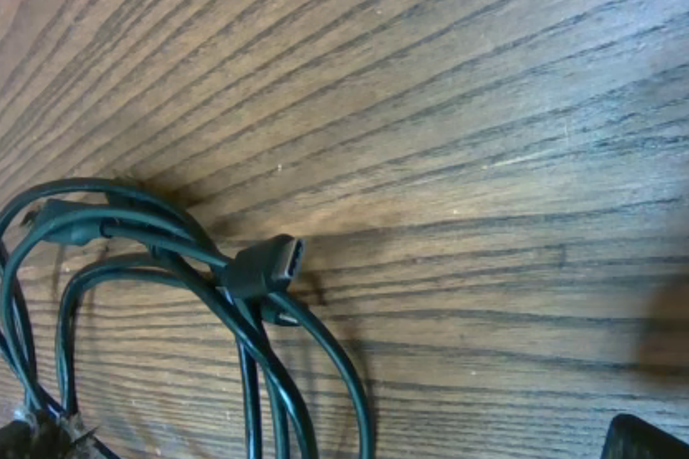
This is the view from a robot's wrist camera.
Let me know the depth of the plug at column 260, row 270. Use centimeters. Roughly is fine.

13 cm

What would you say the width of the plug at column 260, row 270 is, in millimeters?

13 mm

